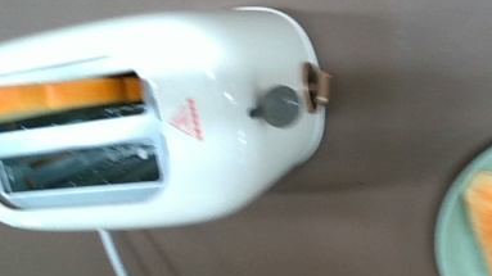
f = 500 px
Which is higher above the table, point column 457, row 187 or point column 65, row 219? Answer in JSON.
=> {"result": "point column 65, row 219"}
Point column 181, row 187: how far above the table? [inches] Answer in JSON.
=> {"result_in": 6.4}
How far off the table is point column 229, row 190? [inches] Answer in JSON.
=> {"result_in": 6.0}
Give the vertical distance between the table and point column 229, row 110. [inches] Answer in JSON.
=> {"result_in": 6.1}
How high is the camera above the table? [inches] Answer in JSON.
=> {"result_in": 15.9}
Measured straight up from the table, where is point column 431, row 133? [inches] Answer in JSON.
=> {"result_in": 0.0}
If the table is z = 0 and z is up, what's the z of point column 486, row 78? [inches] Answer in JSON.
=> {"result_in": 0.0}
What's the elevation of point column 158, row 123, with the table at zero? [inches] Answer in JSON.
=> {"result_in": 6.3}
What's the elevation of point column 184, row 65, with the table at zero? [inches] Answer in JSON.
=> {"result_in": 6.4}
